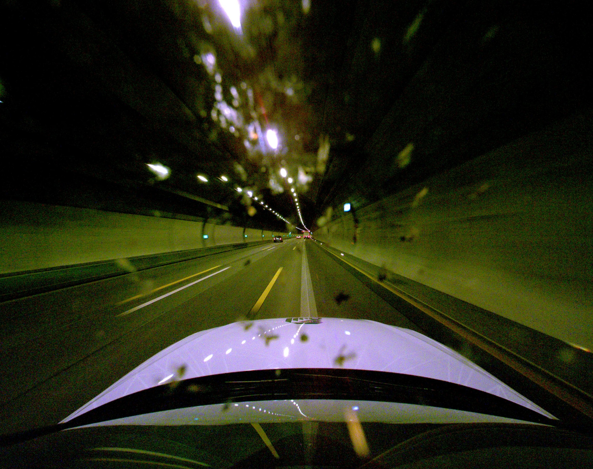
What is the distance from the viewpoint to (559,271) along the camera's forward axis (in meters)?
3.15

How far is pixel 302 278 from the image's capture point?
7.87m

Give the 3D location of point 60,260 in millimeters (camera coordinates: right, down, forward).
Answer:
(-11800, 1308, 10915)

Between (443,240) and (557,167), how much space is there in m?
2.88

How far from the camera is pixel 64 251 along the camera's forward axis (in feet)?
36.7

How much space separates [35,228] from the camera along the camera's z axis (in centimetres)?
1005

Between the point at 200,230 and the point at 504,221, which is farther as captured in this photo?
the point at 200,230

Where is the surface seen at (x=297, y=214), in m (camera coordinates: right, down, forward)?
(-0.95, -5.66, 67.25)

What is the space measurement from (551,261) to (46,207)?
56.3 ft

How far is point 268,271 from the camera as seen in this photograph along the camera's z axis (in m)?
9.14

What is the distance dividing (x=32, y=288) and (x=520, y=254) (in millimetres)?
11047

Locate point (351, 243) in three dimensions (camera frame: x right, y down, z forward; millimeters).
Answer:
(3744, 730, 16260)

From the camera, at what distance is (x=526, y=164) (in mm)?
3593

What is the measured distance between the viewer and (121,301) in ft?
17.2

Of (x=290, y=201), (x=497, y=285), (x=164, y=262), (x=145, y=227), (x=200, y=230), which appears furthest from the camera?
(x=290, y=201)

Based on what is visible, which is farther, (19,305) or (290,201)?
(290,201)

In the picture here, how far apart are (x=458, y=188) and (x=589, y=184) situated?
237cm

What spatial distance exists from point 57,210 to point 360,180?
14943 mm

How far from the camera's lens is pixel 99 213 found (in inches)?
511

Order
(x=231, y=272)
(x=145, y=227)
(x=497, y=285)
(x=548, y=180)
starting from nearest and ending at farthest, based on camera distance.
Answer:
1. (x=548, y=180)
2. (x=497, y=285)
3. (x=231, y=272)
4. (x=145, y=227)

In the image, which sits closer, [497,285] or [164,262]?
[497,285]

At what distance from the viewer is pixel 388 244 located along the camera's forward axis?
9446 millimetres

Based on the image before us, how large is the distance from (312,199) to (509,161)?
960 inches
